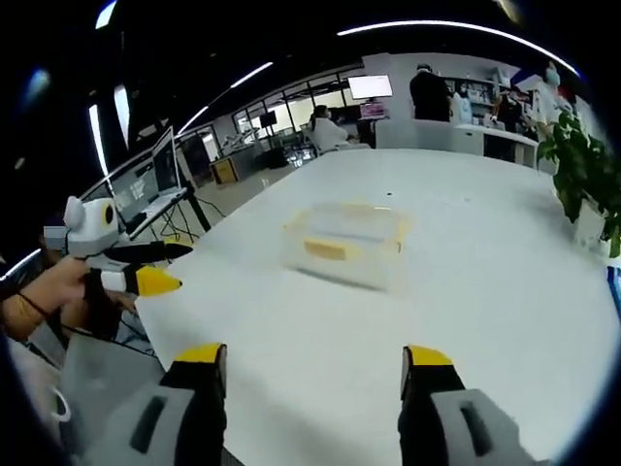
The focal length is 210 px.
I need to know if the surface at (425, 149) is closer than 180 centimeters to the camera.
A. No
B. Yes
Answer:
B
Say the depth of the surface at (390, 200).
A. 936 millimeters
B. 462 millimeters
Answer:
B
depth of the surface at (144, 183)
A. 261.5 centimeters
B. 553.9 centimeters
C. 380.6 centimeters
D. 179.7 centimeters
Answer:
C
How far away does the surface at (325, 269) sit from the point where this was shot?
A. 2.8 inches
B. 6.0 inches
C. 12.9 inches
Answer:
C
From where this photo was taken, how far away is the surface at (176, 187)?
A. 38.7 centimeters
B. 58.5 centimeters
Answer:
B
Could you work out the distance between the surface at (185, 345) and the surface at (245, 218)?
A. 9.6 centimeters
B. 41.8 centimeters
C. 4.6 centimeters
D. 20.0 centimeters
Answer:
B
